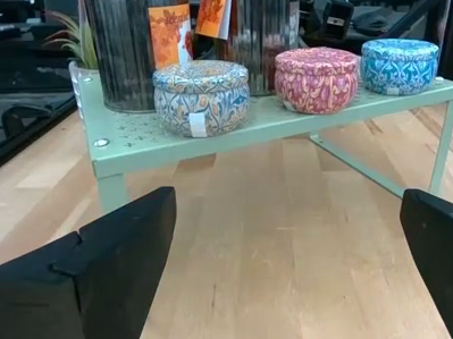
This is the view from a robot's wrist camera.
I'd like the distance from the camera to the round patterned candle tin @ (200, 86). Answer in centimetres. 21.5 cm.
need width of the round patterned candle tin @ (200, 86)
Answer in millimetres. 58 mm.
